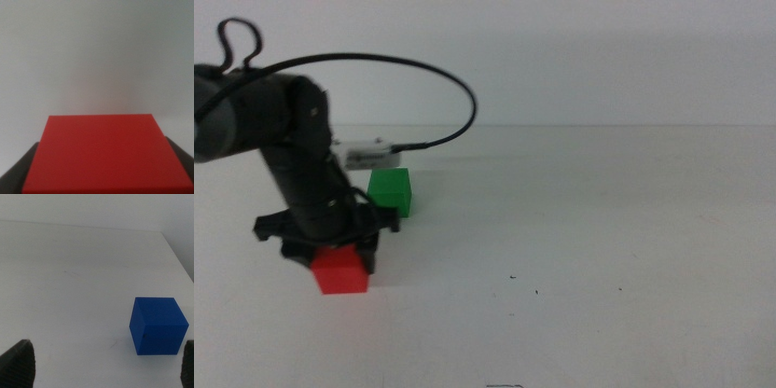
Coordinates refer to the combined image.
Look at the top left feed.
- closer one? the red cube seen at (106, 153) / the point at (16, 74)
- The red cube seen at (106, 153) is in front.
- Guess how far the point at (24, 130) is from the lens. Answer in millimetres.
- 157 mm or so.
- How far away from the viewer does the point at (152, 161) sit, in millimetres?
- Estimated at 93 mm.
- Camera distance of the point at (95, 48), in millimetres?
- Roughly 144 mm from the viewpoint.
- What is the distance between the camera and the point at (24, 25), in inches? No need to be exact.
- Depth: 5 in.
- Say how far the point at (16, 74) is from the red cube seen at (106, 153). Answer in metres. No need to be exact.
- Estimated: 0.08 m.
